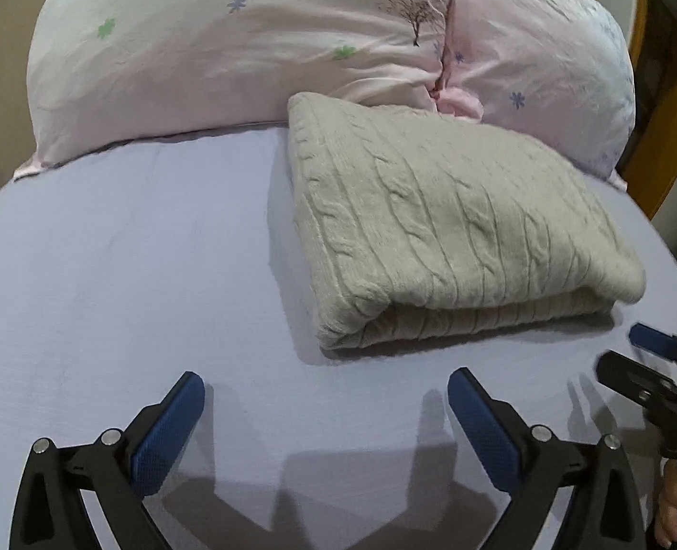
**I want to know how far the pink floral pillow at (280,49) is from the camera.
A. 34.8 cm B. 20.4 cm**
B. 20.4 cm

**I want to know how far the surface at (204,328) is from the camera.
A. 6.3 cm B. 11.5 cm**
B. 11.5 cm

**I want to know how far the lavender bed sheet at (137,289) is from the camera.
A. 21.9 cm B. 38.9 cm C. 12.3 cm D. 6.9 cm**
C. 12.3 cm

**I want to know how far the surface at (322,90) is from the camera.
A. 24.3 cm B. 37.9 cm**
A. 24.3 cm

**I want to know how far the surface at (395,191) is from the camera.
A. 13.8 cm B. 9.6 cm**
B. 9.6 cm

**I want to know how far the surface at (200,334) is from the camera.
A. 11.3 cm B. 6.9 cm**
A. 11.3 cm

